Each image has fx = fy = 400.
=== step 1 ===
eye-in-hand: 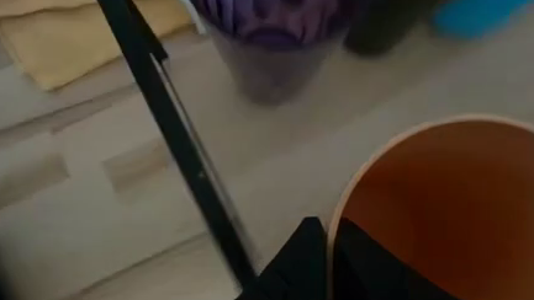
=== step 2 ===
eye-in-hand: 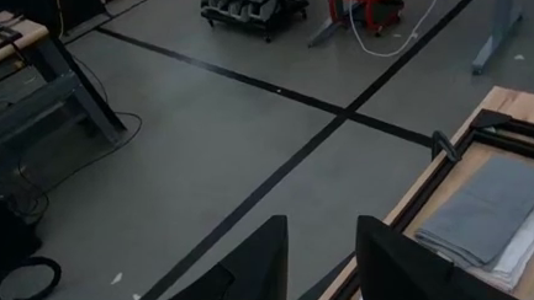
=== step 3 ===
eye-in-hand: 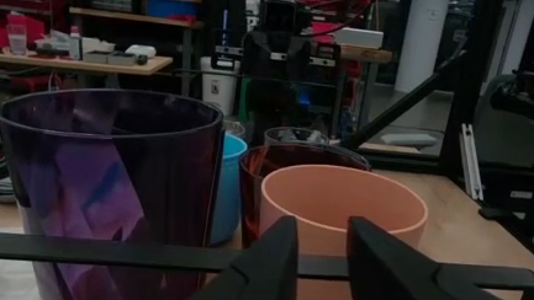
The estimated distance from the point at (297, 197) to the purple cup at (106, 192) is 10.1 cm.
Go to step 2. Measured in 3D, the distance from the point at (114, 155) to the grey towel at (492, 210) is 256.0 cm.
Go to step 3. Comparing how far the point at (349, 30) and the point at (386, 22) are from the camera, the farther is the point at (386, 22).
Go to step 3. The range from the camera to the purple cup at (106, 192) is 15.3 cm.
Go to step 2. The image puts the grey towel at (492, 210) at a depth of 64.1 cm.
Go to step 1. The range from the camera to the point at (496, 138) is 10.6 cm.
